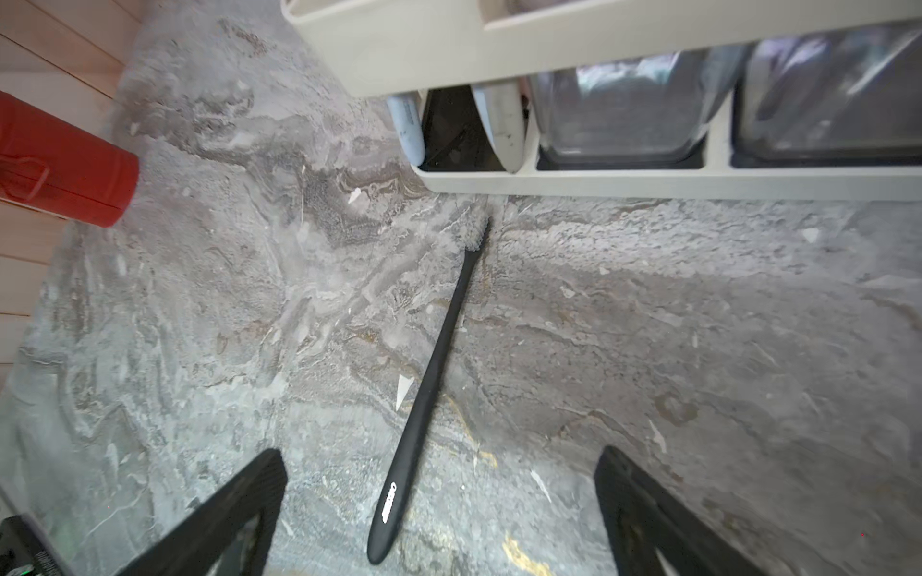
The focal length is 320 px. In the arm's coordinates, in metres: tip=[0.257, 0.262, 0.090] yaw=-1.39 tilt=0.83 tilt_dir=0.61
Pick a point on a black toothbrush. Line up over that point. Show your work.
Black toothbrush: pixel (395, 493)
Spot straight below the gripper: (507, 431)
Offset right in the image ≈ -0.061 m
Offset up in the image ≈ -0.033 m
Image right, in the arm's axes = (cos(yaw), sin(yaw)) = (cos(-1.39), sin(-1.39)) = (0.180, -0.984)
Image up, in the arm's axes = (-sin(yaw), cos(yaw)) = (0.984, 0.180)
Move = offset right × image right + offset up × image up = -0.061 × (0.180, -0.984) + (-0.033) × (0.984, 0.180) = (-0.043, 0.054) m
New position = tip + move = (0.257, 0.262) + (-0.043, 0.054) = (0.214, 0.316) m
Length of the move = √((-0.043)² + 0.054²) = 0.069 m
Lined up before moving (within 0.02 m)? 0.069 ≥ 0.02, so no
